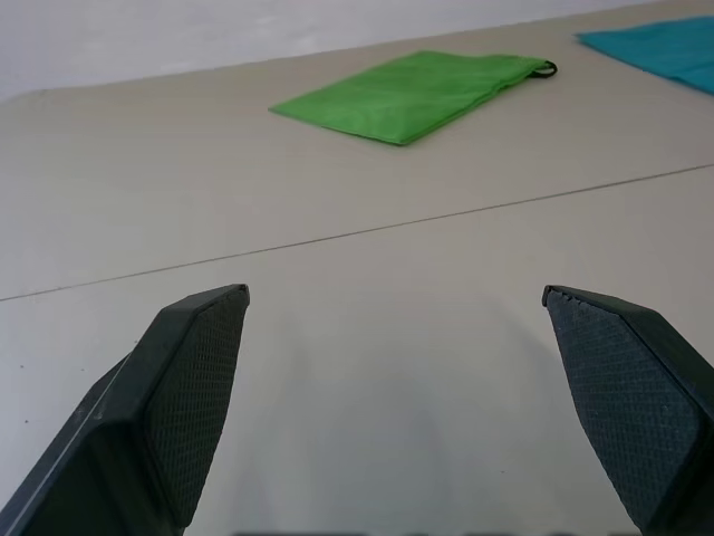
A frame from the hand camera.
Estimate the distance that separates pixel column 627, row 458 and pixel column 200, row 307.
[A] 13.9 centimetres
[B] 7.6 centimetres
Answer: B
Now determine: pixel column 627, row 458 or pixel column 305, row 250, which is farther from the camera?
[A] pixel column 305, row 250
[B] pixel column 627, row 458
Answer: A
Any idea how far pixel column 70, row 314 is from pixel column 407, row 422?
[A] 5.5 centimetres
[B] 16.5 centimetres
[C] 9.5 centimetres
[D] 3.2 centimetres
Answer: B
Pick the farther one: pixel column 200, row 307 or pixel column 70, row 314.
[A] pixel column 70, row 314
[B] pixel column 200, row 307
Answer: A
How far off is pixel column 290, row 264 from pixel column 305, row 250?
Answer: 1.2 centimetres
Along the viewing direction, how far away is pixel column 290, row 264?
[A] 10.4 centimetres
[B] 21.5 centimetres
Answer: B
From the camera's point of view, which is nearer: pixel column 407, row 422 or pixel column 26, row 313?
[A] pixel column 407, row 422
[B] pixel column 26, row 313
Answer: A
